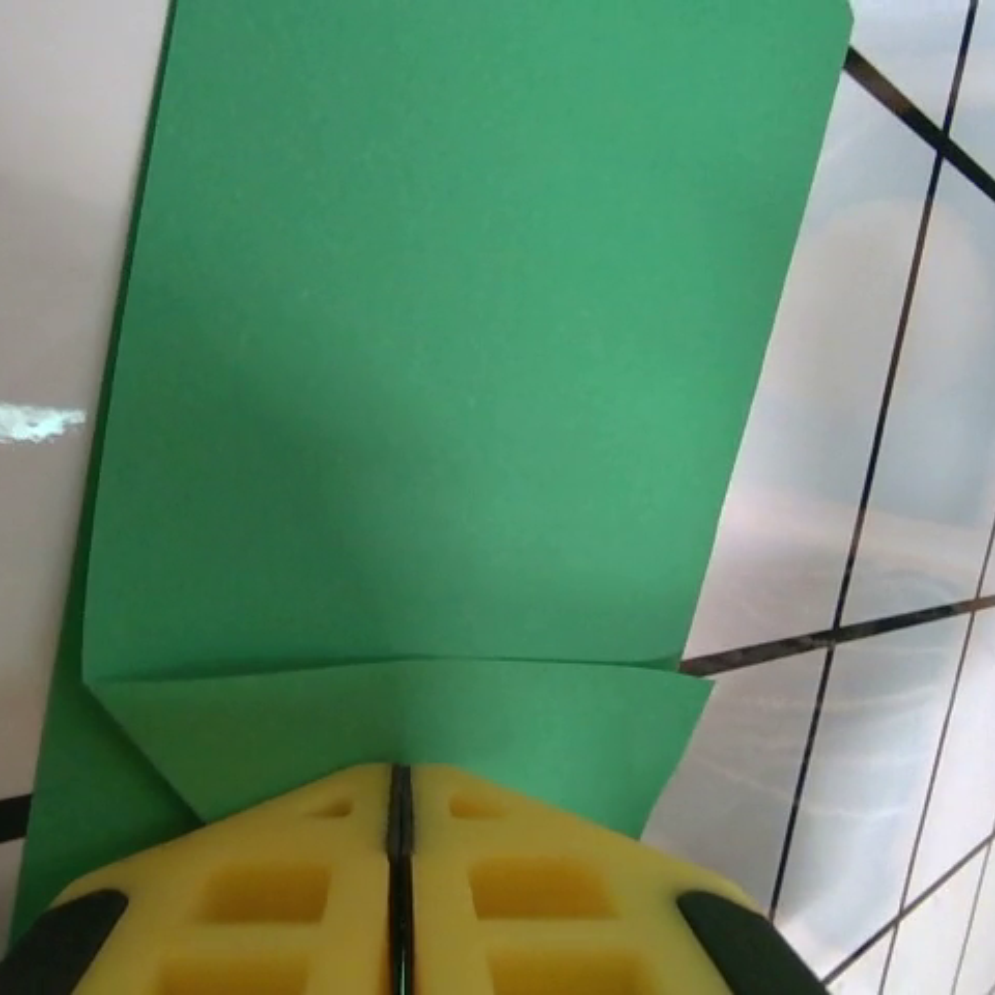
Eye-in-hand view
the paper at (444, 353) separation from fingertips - 2.0 in.
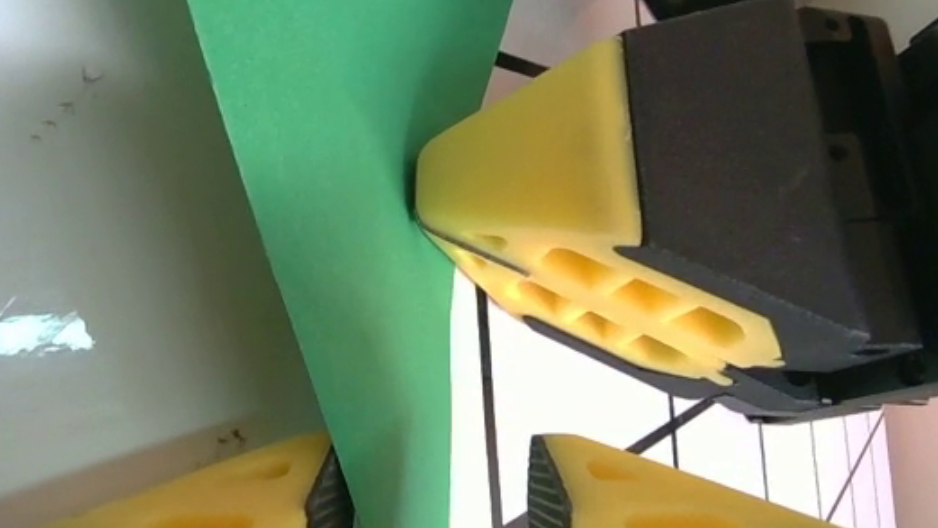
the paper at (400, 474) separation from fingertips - 0.9 in.
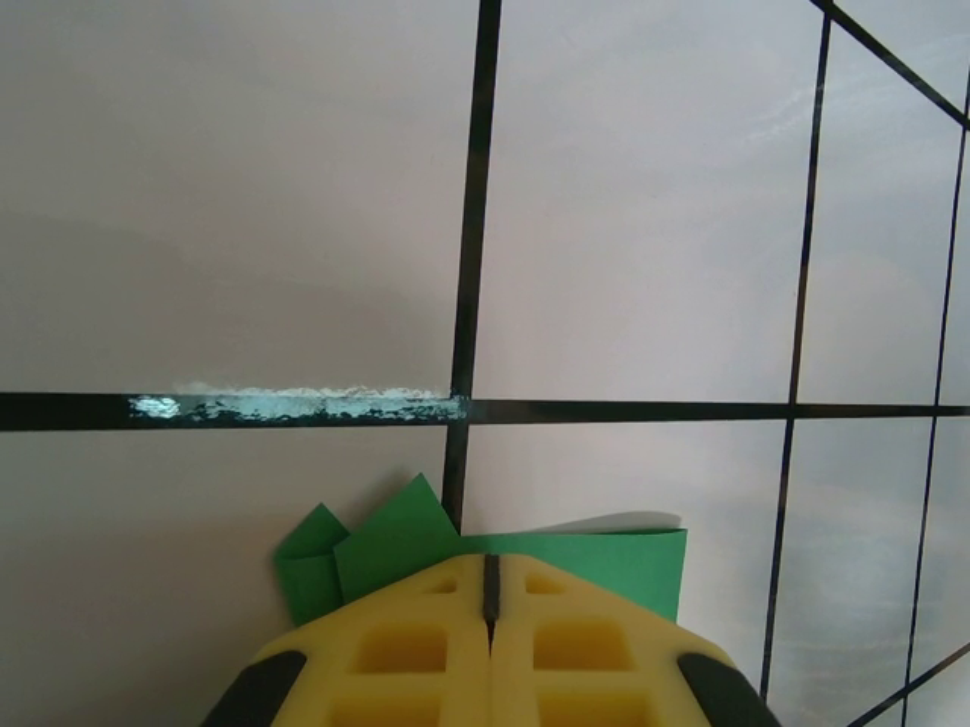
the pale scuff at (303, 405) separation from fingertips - 1.6 in.
